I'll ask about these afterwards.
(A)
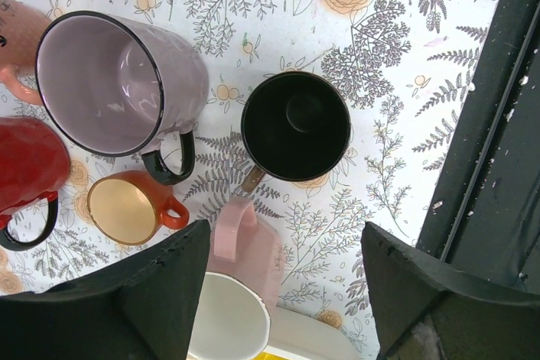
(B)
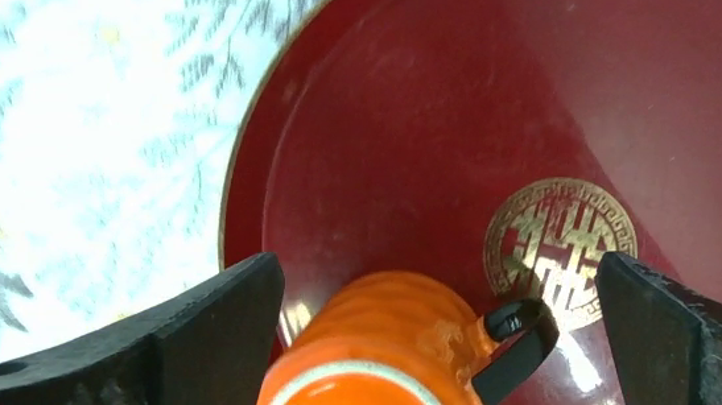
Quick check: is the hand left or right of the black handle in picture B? Left
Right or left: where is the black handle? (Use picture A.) Left
